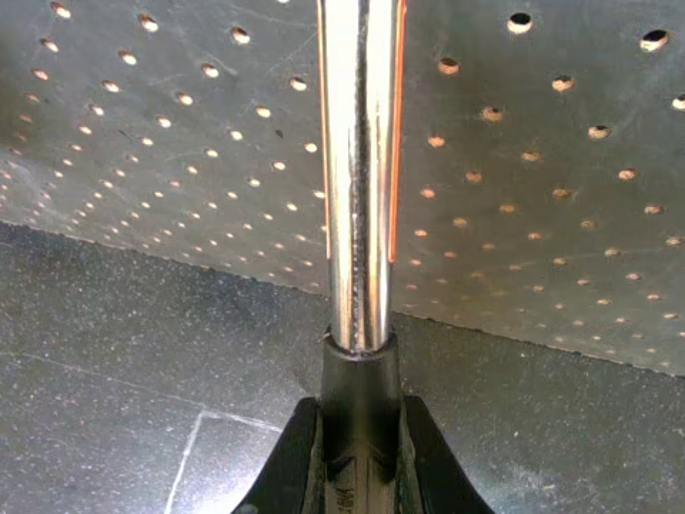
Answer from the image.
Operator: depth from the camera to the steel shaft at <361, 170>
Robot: 2.8 inches
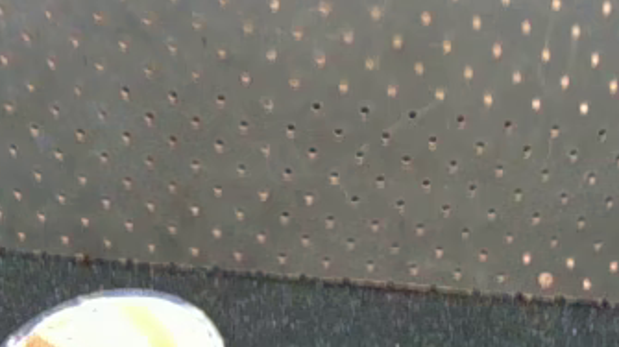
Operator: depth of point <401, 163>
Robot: 13.1 inches
